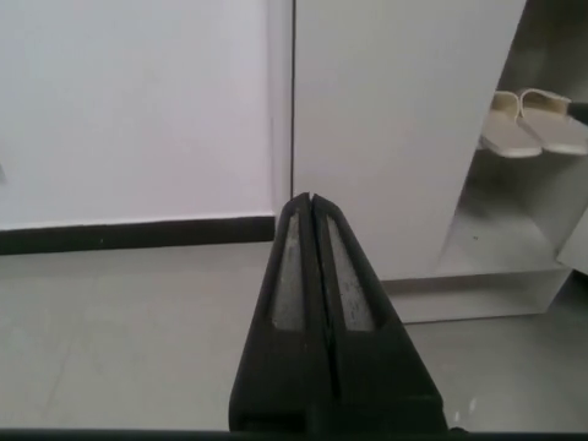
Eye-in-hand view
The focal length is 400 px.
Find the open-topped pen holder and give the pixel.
not in view
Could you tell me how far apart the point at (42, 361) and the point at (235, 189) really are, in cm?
46.1
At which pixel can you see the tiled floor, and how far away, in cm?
(108, 320), 71.9 centimeters
